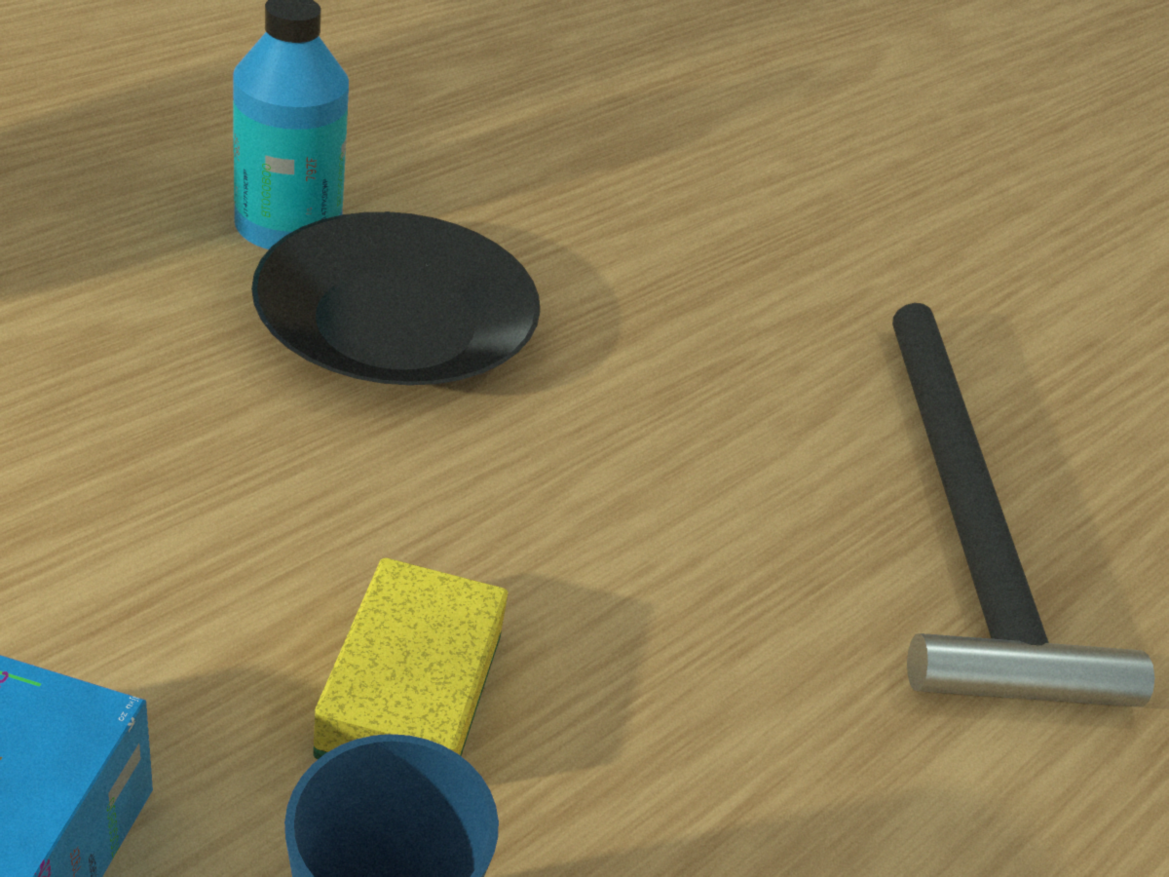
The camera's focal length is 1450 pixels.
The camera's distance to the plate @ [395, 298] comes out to 83.4 centimeters.
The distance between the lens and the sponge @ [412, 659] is 60.6 centimeters.
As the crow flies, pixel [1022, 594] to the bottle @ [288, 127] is 46.0 centimeters.
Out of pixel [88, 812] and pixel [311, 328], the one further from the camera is pixel [311, 328].
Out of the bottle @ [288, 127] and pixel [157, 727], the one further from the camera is the bottle @ [288, 127].
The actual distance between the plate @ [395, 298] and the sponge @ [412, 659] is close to 28.8 centimeters.
